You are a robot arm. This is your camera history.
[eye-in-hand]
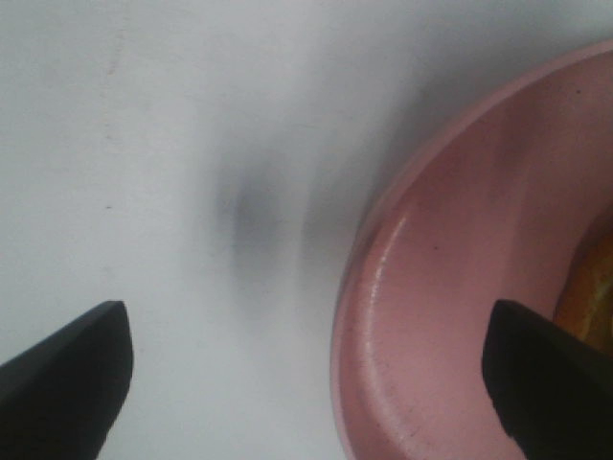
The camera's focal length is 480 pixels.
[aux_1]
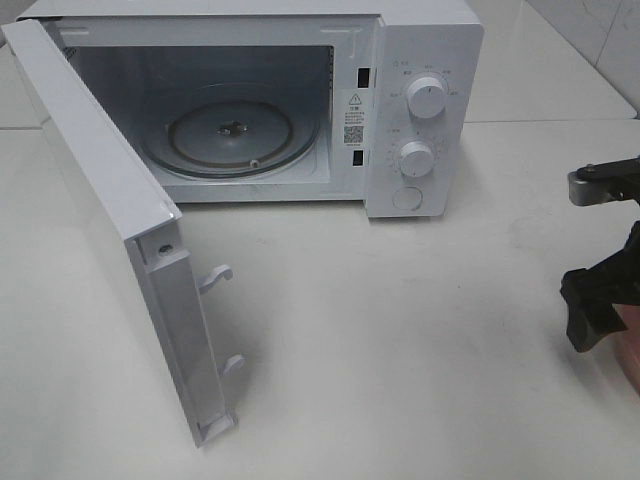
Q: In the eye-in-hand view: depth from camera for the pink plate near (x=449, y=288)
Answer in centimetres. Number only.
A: 18.4
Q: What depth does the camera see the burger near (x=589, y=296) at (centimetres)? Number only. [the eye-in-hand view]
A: 18.0
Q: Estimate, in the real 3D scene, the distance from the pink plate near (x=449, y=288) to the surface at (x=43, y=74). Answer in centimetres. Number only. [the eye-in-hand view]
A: 16.4
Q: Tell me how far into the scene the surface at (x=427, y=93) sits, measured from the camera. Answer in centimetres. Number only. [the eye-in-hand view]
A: 17.4
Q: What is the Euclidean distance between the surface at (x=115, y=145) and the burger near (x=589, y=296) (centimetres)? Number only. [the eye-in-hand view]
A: 18.2
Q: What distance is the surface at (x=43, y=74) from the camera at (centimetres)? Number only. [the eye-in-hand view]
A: 16.3
